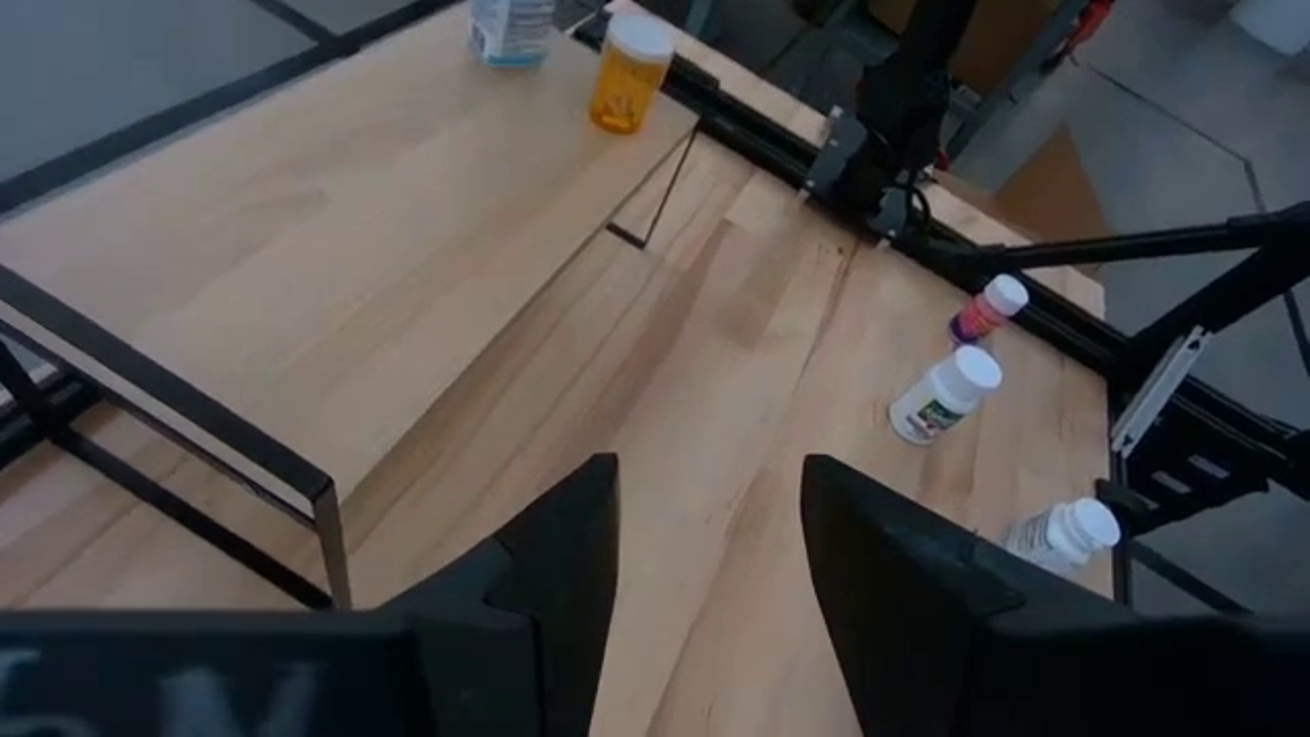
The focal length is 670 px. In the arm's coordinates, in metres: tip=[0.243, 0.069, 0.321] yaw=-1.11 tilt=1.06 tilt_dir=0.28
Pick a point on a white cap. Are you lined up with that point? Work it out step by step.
White cap: at (639, 33)
Going straight down, the gripper lands: below the picture
Gap right in the picture ≈ 0.006 m
Gap up in the picture ≈ 0.383 m
Picture right, in the arm's axes = (cos(yaw), sin(yaw)) = (cos(-1.11), sin(-1.11)) = (0.445, -0.896)
Picture up, in the arm's axes = (-sin(yaw), cos(yaw)) = (0.896, 0.445)
Move = gap right × picture right + gap up × picture up = 0.006 × (0.445, -0.896) + 0.383 × (0.896, 0.445) = (0.346, 0.165) m
Goal = tip + move = (0.243, 0.069) + (0.346, 0.165) = (0.589, 0.234) m
Distance to move = √(0.346² + 0.165²) = 0.383 m
Lined up (within 0.02 m)? 0.383 ≥ 0.02, so no
